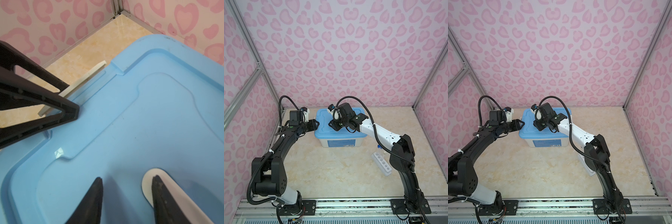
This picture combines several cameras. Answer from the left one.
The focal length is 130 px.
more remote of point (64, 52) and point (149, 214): point (64, 52)
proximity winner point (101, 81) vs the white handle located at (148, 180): white handle located at (148, 180)
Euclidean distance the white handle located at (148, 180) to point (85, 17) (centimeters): 56.4
